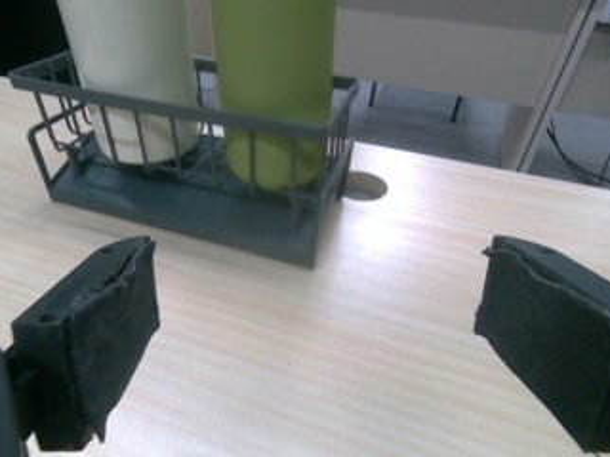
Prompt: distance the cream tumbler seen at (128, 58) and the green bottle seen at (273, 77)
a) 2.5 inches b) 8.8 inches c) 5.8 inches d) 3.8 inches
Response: d

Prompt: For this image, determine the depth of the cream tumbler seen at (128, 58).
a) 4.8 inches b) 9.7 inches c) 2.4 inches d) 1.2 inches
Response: b

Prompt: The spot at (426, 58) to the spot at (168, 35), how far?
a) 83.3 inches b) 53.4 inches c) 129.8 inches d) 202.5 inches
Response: b

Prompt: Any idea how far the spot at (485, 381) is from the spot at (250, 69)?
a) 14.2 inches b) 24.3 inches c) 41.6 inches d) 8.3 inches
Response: d

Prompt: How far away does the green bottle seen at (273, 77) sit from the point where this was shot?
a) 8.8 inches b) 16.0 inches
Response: a

